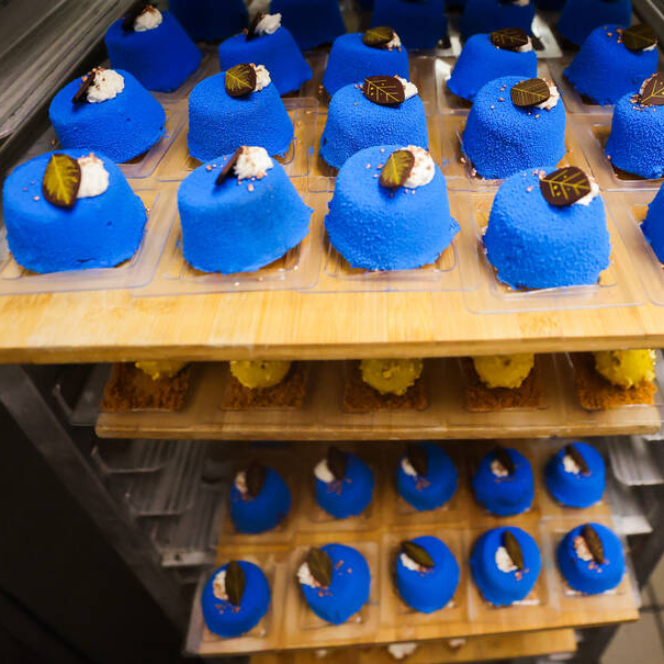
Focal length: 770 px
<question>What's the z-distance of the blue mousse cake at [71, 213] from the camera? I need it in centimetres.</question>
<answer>44.9cm</answer>
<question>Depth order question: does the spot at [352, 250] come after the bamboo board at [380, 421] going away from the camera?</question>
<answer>No</answer>
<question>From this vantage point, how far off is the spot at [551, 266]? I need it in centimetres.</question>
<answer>45.8cm</answer>
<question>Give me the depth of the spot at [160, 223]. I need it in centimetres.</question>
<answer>50.4cm</answer>
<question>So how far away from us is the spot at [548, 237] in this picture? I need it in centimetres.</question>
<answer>44.9cm</answer>
